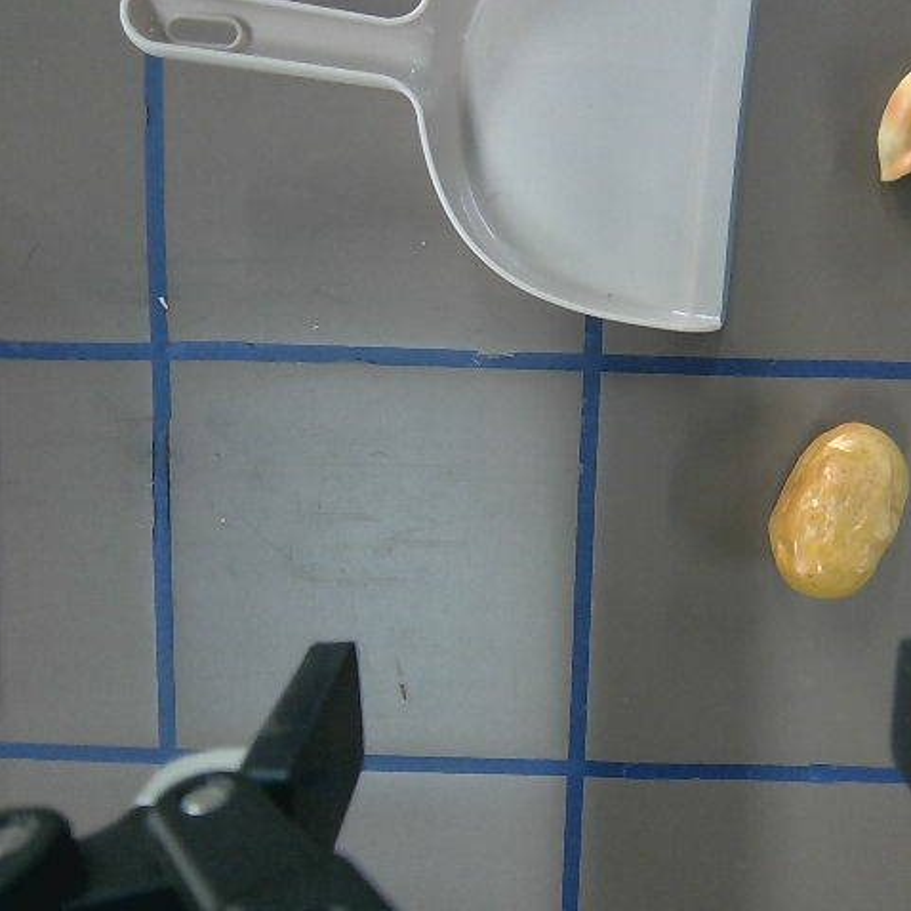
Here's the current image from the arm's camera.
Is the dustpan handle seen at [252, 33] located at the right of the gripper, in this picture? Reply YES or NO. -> NO
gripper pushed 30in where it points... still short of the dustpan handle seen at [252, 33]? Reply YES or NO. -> NO
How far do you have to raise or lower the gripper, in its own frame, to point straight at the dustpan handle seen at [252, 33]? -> 6.8in up
